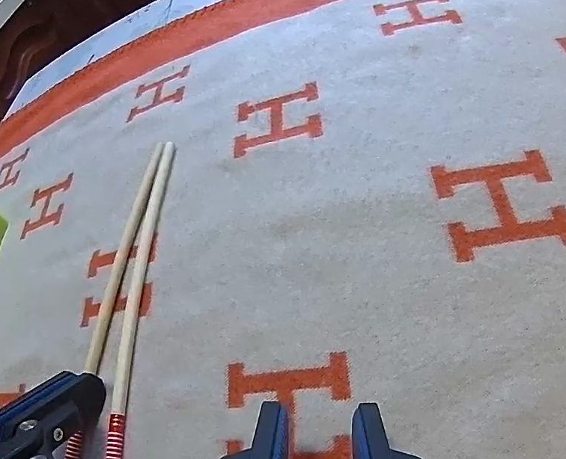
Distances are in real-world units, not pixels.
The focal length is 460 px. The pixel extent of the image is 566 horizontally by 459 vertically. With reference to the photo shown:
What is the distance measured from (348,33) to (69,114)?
0.814 feet

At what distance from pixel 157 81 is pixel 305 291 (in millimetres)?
224

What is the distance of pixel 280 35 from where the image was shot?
0.28 meters

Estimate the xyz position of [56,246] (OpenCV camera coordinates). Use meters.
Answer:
(-0.140, 0.006, 0.261)

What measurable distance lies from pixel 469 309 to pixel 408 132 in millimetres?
88

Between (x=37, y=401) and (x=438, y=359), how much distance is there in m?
0.15

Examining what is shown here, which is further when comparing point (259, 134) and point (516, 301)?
point (259, 134)

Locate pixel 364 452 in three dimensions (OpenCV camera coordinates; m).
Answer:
(0.018, 0.050, 0.094)

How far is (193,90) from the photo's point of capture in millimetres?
287

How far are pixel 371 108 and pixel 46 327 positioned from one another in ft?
0.66

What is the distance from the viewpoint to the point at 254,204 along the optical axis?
20.5 cm

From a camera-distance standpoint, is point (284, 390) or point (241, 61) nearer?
point (284, 390)

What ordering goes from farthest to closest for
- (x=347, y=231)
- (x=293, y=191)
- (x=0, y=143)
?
(x=0, y=143) > (x=293, y=191) > (x=347, y=231)

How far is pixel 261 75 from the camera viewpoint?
0.866 feet

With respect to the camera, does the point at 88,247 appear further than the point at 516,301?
Yes

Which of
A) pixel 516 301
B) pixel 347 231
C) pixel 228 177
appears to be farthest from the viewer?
pixel 228 177

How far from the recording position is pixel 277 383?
15.4 centimetres

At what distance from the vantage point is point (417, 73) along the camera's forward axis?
0.21 meters

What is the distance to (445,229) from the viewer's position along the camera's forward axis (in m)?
0.16

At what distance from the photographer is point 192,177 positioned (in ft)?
0.77

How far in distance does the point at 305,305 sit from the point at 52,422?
0.352 ft

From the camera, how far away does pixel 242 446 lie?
0.476 ft

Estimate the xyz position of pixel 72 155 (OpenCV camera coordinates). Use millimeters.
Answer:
(-156, -60, 316)
